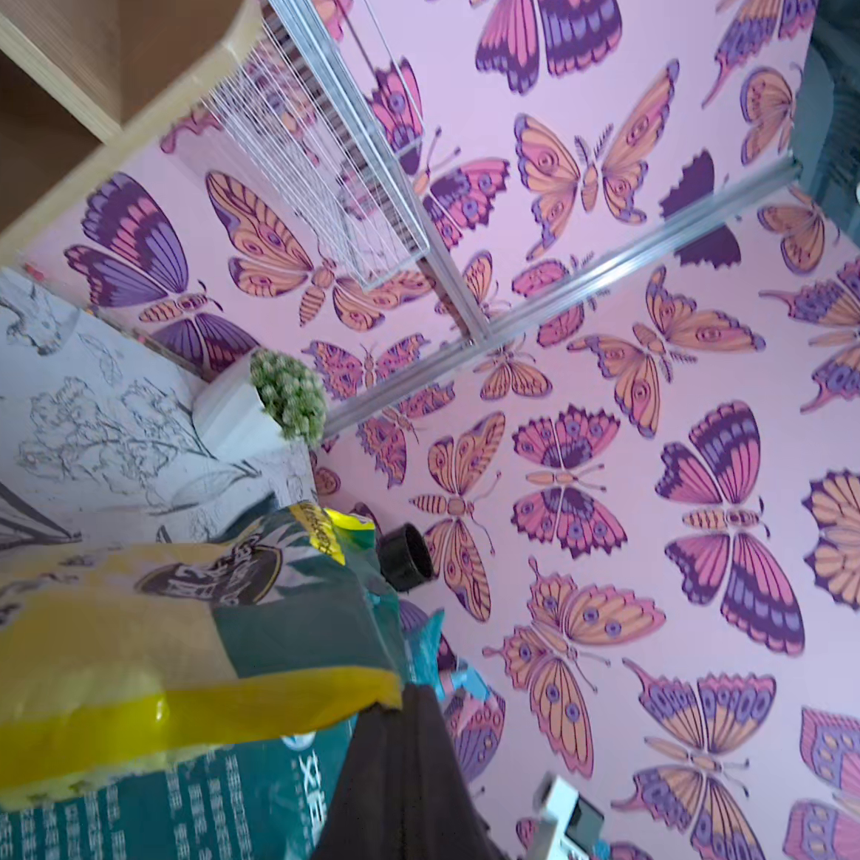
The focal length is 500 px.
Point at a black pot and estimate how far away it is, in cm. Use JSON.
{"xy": [405, 561], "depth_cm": 72.1}
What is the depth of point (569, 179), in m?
0.699
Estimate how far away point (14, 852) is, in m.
0.181
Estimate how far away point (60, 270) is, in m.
0.578
